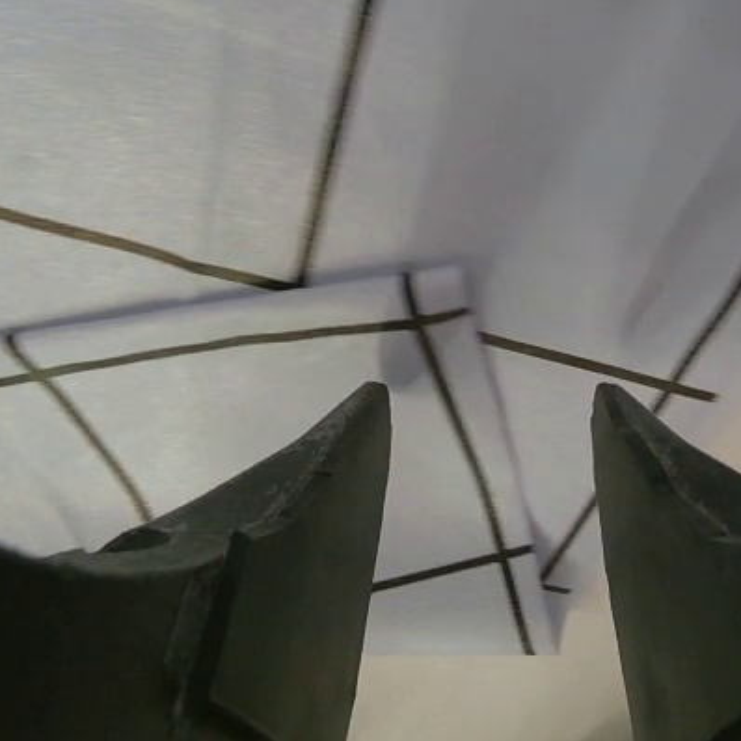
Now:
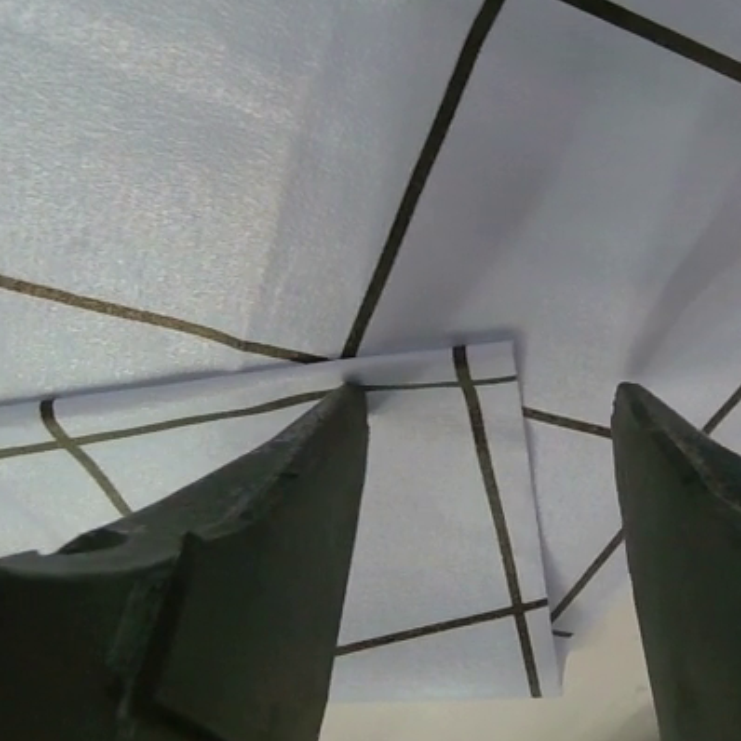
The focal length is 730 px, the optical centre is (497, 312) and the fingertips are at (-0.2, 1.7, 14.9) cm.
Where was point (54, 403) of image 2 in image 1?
[19, 331]
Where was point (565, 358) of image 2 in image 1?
[523, 280]
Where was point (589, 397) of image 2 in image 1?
[553, 322]
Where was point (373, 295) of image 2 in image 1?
[315, 208]
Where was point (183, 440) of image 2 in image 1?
[149, 374]
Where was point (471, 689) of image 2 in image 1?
[460, 643]
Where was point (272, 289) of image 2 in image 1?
[215, 204]
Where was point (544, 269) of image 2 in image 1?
[491, 179]
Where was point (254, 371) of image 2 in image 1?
[210, 301]
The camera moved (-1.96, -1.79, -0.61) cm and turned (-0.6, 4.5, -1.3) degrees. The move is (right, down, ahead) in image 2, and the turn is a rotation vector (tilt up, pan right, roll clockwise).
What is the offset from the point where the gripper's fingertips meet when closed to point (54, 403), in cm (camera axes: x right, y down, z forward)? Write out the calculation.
In image 1: (19, 331)
Lens distortion: small
Corrected for the turn = (19, 331) rotated by (0.6, -4.5, 1.3) degrees = (-68, 312)
Parallax in x = -68 − 54 = -122 px
Pixels from centre = -68 − 497 = -565 px
Depth = (focal length × move right − pixels from centre × move ahead) ÷ parallax = (730 × (-1.96) − (-565) × (-0.61)) ÷ (-122) = (-1430.8 − 344.65) ÷ (-122) = -1775.45 ÷ (-122) = 14.6 cm
Right of the camera = (x − centre x) × depth ÷ focal length = (54 − 497) × 14.6 ÷ 730 = -8.9 cm
Down from the camera = (y − centre y) × depth ÷ focal length = (403 − 312) × 14.6 ÷ 730 = 1.8 cm
From the fingertips = (right, down, depth) − fingertips = (-8.9, 1.8, 14.6) − (-0.2, 1.7, 14.9) = (-8.7, 0.1, -0.3) cm
Would closing now pinch that exact spot? no
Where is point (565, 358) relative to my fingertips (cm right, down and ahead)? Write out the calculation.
In image 1: (523, 280)
Lens distortion: small
Corrected for the turn = (523, 280) rotated by (0.6, -4.5, 1.3) degrees = (466, 272)
Parallax in x = 466 − 565 = -99 px
Pixels from centre = 466 − 497 = -31 px
Depth = (focal length × move right − pixels from centre × move ahead) ÷ parallax = (730 × (-1.96) − (-31) × (-0.61)) ÷ (-99) = (-1430.8 − 18.91) ÷ (-99) = -1449.71 ÷ (-99) = 14.6 cm
Right of the camera = (x − centre x) × depth ÷ focal length = (565 − 497) × 14.6 ÷ 730 = 1.4 cm
Down from the camera = (y − centre y) × depth ÷ focal length = (358 − 312) × 14.6 ÷ 730 = 0.9 cm
From the fingertips = (right, down, depth) − fingertips = (1.4, 0.9, 14.6) − (-0.2, 1.7, 14.9) = (1.6, -0.8, -0.3) cm
Would closing now pinch that exact spot? yes
